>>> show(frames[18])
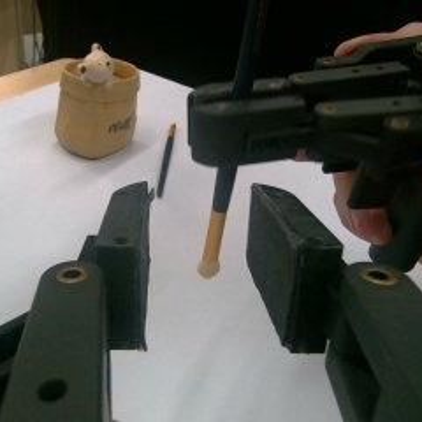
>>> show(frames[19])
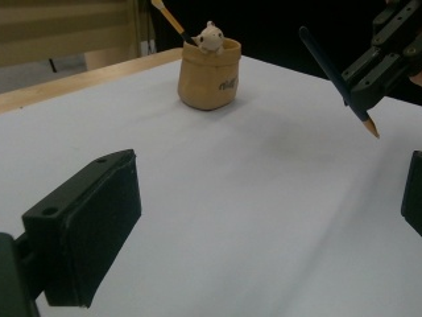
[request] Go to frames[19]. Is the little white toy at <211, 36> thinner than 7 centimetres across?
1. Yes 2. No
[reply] 1. Yes
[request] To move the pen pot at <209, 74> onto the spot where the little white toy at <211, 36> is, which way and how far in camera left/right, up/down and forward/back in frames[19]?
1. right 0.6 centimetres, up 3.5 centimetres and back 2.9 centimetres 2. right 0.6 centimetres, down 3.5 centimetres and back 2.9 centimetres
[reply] 1. right 0.6 centimetres, up 3.5 centimetres and back 2.9 centimetres
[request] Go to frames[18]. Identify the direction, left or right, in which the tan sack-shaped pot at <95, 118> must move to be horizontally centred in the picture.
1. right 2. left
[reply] 1. right
